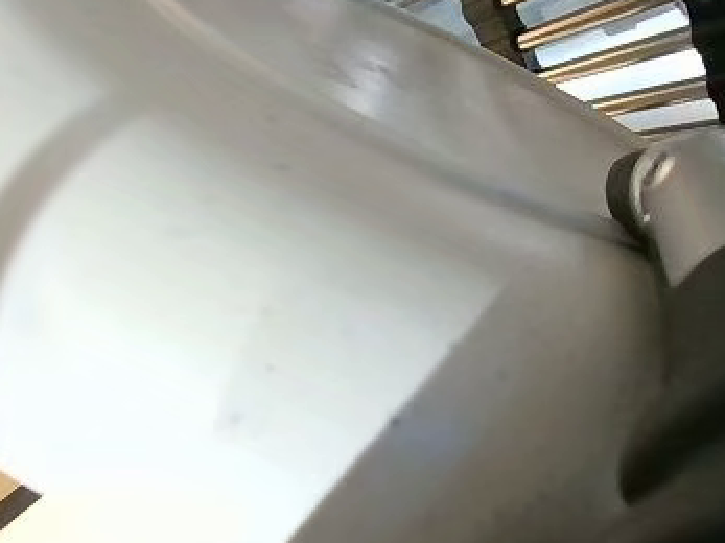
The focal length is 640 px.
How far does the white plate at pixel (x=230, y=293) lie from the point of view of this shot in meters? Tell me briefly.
The white plate at pixel (x=230, y=293) is at a depth of 0.077m.
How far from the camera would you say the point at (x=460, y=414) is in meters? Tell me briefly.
From where the picture was taken, the point at (x=460, y=414) is about 0.074m away.
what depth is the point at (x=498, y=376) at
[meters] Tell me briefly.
From the viewpoint of this photo, the point at (x=498, y=376) is 0.074m away.
